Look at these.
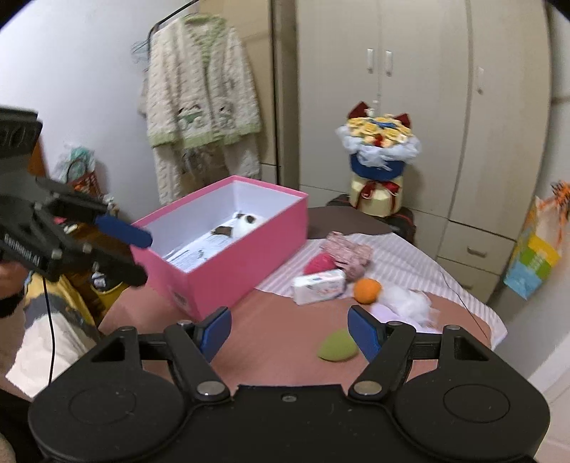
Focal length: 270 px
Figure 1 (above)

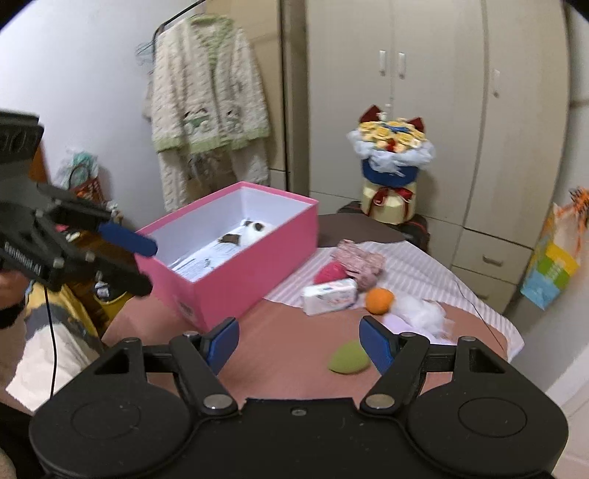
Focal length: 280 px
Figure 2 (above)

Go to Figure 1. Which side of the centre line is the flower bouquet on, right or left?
right
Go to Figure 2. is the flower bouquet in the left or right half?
right
